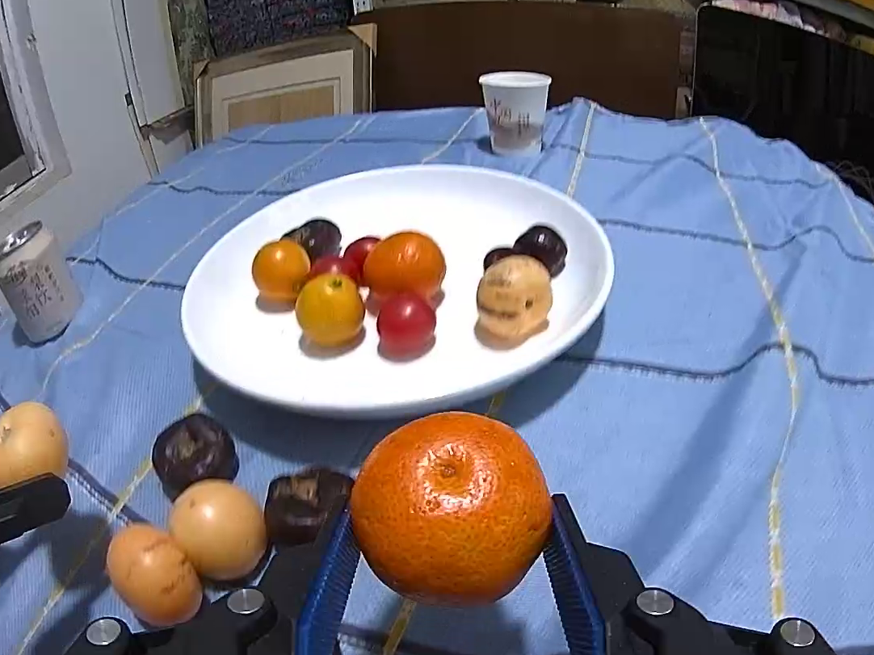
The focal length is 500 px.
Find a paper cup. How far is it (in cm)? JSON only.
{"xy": [514, 98], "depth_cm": 42.7}
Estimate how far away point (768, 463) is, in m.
0.188
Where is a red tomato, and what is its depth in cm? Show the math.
Location: (407, 321)
Edge pixels: (406, 292), (406, 354)
Size in the image = 354 - 292 = 62 px
Real size ≈ 3.1 cm
Distance from the camera = focal length * real size / size in the image = 500 * 3.1 / 62 = 25.0 cm
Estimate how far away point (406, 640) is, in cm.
16.1
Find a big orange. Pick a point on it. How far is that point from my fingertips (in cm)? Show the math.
Where the fingertips would meet: pixel (457, 519), depth ≈ 12.9 cm
Big orange: pixel (451, 493), depth ≈ 9.8 cm
Ahead = object depth - fingertip depth = 9.8 - 12.9 = -3.1 cm
Right of the fingertips ≈ -0.1 cm
Down from the fingertips ≈ -1.4 cm
Distance = sqrt(ahead^2 + right^2 + down^2) = sqrt((-3.1)^2 + (-0.1)^2 + (-1.4)^2) = 3.4 cm
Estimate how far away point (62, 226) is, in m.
1.035
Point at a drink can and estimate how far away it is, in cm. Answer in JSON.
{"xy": [48, 314], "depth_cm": 30.3}
